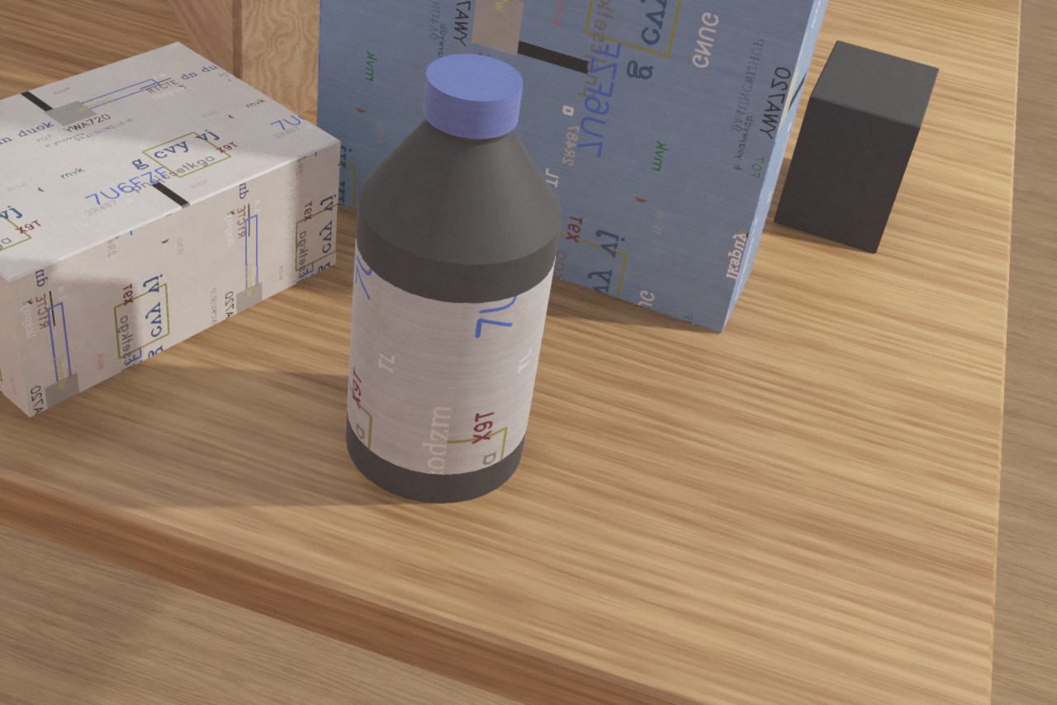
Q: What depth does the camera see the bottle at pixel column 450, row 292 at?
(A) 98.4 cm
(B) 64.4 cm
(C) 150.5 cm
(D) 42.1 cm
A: (D)
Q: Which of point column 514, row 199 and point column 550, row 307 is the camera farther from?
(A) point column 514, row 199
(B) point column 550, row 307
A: (B)
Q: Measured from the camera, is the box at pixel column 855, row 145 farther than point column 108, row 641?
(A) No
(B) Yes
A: (A)
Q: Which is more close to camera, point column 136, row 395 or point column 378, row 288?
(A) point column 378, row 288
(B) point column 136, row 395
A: (A)
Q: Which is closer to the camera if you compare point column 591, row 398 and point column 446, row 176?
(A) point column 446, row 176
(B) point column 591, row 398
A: (A)
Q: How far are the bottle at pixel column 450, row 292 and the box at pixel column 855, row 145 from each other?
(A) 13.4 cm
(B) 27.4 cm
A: (B)
